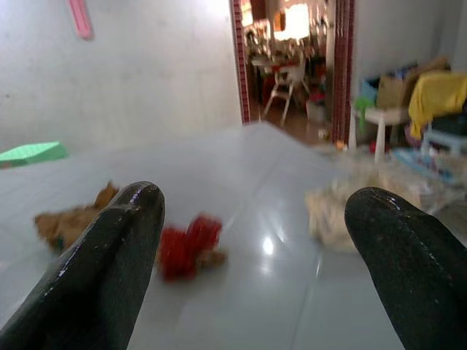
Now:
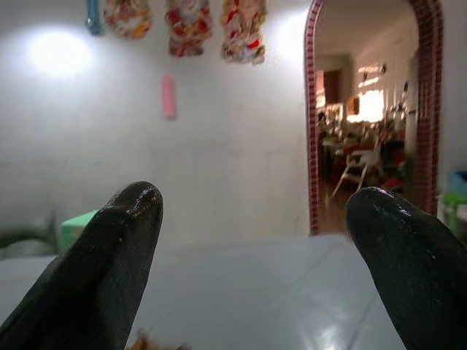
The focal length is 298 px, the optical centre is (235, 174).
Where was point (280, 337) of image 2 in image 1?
[209, 185]
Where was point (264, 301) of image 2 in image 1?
[197, 170]
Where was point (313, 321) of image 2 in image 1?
[234, 174]
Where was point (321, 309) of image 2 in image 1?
[240, 168]
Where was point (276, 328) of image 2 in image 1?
[207, 181]
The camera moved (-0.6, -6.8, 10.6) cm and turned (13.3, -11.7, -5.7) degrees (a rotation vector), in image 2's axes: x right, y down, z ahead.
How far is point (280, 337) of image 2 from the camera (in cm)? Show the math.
In image 1: (209, 185)
Lens distortion: small
With the camera's turn undone = (209, 185) rotated by (-13.3, 11.7, 5.7) degrees = (266, 257)
Disparity in y = 257 − 337 = -80 px
Pixels from centre = 257 − 174 = 83 px
Depth = (focal length × move down − pixels from centre × move ahead) ÷ disparity = (298 × (-6.8) − 83 × 10.6) ÷ (-80) = (-2026.4 − 879.8) ÷ (-80) = -2906.2 ÷ (-80) = 36.3 cm
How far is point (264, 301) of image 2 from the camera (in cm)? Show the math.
In image 1: (197, 170)
Lens distortion: small
With the camera's turn undone = (197, 170) rotated by (-13.3, 11.7, 5.7) degrees = (255, 239)
Disparity in y = 239 − 301 = -62 px
Pixels from centre = 239 − 174 = 65 px
Depth = (focal length × move down − pixels from centre × move ahead) ÷ disparity = (298 × (-6.8) − 65 × 10.6) ÷ (-62) = (-2026.4 − 689) ÷ (-62) = -2715.4 ÷ (-62) = 43.8 cm
